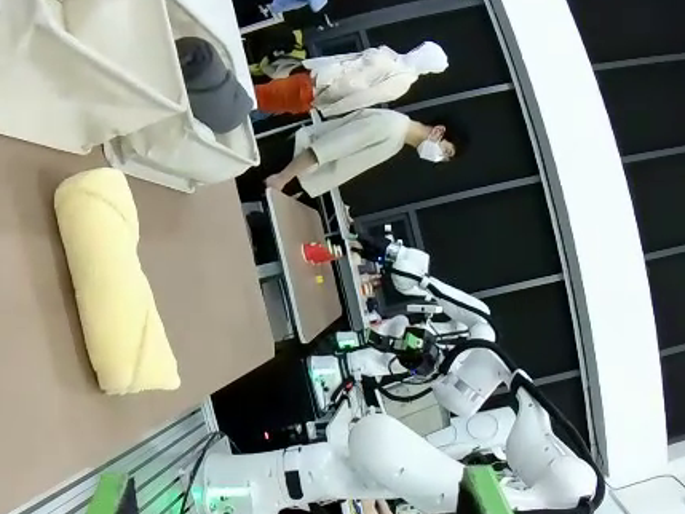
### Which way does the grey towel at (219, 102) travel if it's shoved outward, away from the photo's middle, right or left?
left

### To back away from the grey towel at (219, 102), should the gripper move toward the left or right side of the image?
right

